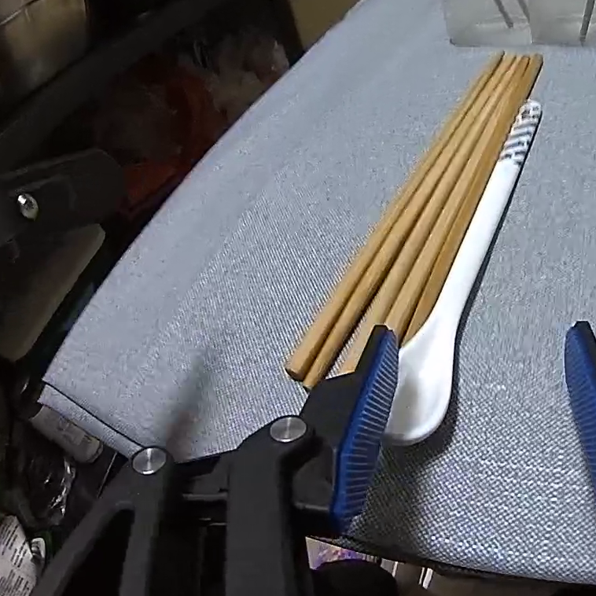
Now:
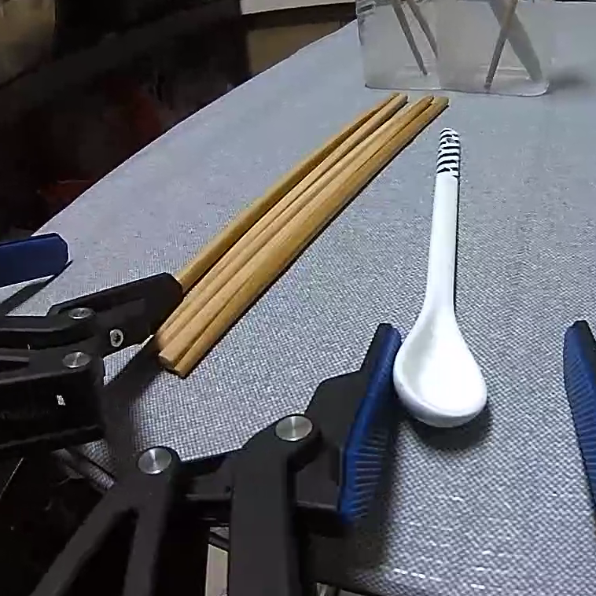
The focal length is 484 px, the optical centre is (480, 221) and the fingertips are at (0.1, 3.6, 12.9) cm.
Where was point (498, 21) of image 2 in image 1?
out of view
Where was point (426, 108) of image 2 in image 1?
[526, 68]
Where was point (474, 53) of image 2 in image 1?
[559, 2]
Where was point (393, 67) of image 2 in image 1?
[472, 20]
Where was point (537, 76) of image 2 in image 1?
out of view
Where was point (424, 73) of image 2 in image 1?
[510, 26]
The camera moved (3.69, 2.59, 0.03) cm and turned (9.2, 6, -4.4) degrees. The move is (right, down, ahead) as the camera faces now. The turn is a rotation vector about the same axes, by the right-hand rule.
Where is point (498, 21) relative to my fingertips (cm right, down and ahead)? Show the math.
Match in image 1: out of view, so can't triangulate
Depth by eye ≈ 31.4 cm
Right of the camera ≈ 1.2 cm
Down from the camera ≈ -13.8 cm
From the fingertips = (right, down, depth) − fingertips = (1.2, -13.8, 31.4) − (0.1, 3.6, 12.9) = (1.1, -17.4, 18.5) cm
Between the fingers? no
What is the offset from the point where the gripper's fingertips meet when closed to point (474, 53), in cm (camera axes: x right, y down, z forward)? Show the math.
Match in image 1: (559, 2)
Lens distortion: too large to triangulate
Depth by eye ≈ 32.6 cm
Right of the camera ≈ -0.4 cm
Down from the camera ≈ -11.8 cm
From the fingertips = (right, down, depth) − fingertips = (-0.4, -11.8, 32.6) − (0.1, 3.6, 12.9) = (-0.5, -15.4, 19.7) cm
Between the fingers? no
